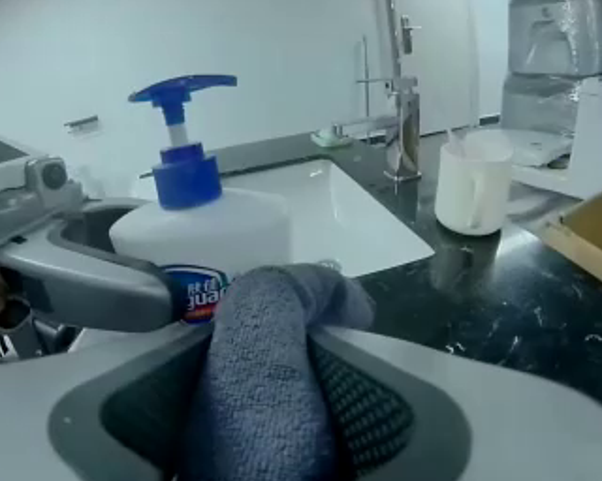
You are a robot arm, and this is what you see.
Operator: Depth reading at the folded dark grey cloth seen at <262, 414> in millimetres? A rough figure will do. Tell me briefly.
Robot: The camera is 73 mm from the folded dark grey cloth seen at <262, 414>.
Operator: Does the surface at <119, 8> appear closer to the camera than the surface at <508, 303> in this picture? True or false?
Robot: false
Operator: Depth of the surface at <315, 70> from the viewer in millimetres? A rough figure will do. Tell me briefly.
Robot: Depth: 2093 mm.
